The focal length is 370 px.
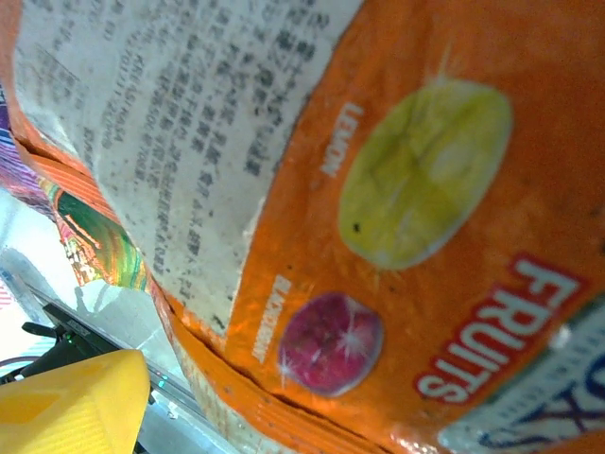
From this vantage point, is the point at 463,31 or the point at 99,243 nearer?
the point at 463,31

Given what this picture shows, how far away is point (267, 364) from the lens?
0.168 ft

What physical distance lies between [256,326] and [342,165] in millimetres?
25

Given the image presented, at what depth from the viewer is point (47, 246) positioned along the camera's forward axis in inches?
11.35

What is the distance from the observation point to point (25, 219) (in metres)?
0.282

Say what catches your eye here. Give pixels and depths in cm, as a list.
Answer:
- orange packet (406, 236): 3.4 cm

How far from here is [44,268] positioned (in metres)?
0.348

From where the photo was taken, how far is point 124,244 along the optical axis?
0.129 metres

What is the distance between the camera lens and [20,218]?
11.48 inches

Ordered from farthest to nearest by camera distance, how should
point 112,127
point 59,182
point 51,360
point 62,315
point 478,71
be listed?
point 62,315, point 51,360, point 59,182, point 112,127, point 478,71

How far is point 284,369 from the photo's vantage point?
0.164 ft

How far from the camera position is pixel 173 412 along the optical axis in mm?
365

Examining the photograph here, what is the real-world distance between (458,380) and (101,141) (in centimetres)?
5.4

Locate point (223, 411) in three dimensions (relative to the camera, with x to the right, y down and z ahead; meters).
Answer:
(-0.014, 0.035, 0.070)

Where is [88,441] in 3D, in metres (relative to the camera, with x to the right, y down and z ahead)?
(-0.040, 0.040, 0.069)

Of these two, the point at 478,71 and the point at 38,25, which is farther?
the point at 38,25

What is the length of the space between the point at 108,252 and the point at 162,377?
0.228 m

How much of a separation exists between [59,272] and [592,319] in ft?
1.231
